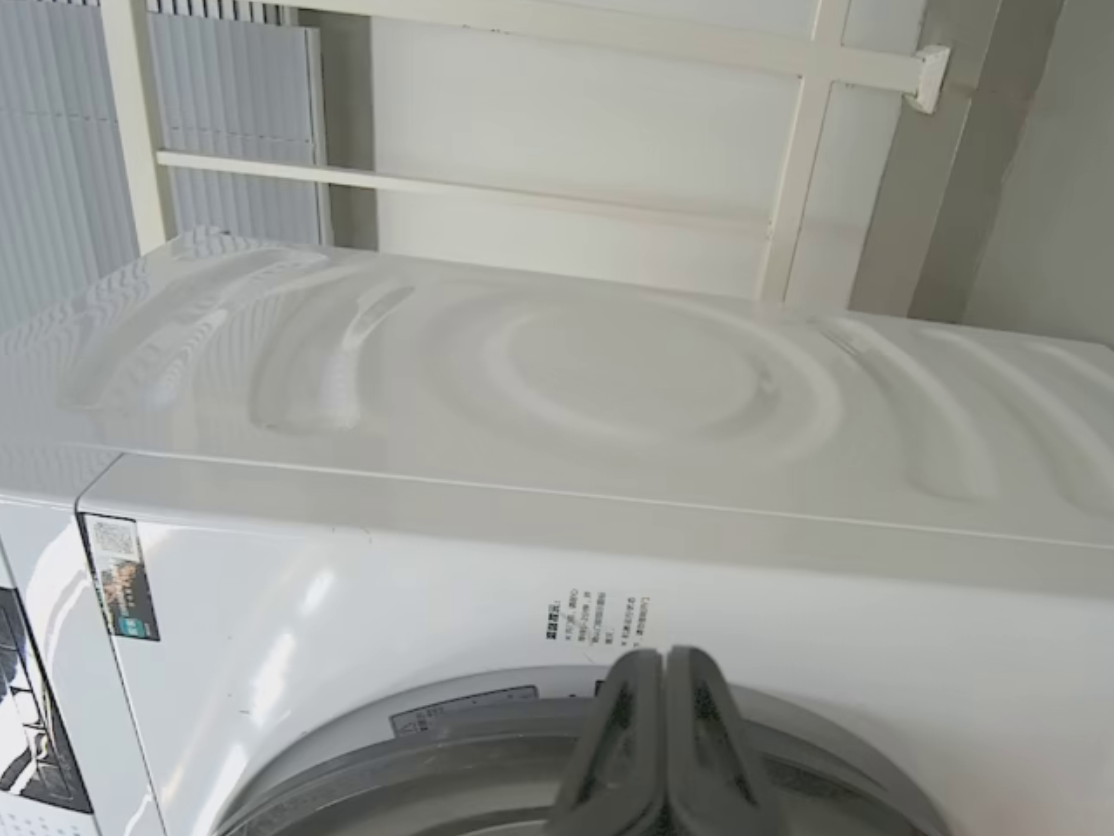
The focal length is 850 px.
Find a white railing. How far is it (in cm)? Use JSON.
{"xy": [728, 51], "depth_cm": 104.1}
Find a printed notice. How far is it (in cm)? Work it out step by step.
Location: (596, 617)
Edge pixels: (543, 614), (651, 620)
Size in pixels = √((651 − 543)² + (620 − 614)²) = 108 px
Actual size ≈ 5.4 cm
Depth = focal length × actual size ÷ size in pixels = 850 × 5.4 ÷ 108 = 42.5 cm
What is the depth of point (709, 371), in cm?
55.3
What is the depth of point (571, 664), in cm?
43.1
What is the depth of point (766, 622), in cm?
42.2
